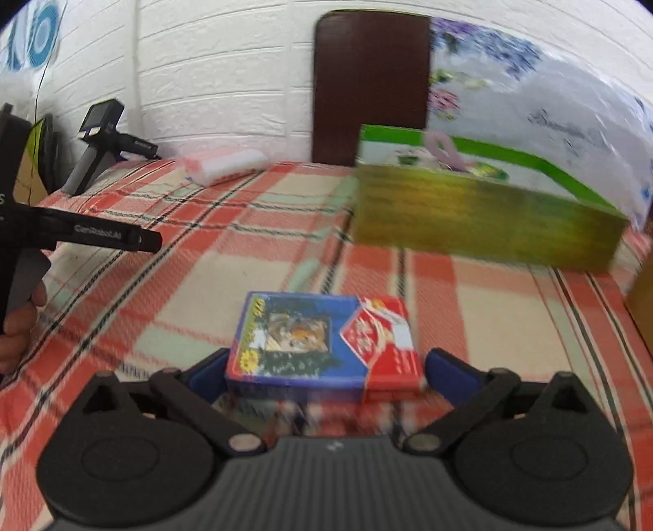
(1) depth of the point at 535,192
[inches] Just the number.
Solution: 7.5
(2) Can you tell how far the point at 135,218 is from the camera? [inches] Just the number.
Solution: 10.8
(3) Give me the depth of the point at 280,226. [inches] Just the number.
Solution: 10.2
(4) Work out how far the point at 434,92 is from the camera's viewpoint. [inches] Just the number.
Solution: 13.4
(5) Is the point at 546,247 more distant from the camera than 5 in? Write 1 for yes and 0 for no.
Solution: 1
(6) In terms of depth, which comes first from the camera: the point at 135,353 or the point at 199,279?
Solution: point at 135,353
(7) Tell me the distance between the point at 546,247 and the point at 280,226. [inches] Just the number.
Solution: 9.3
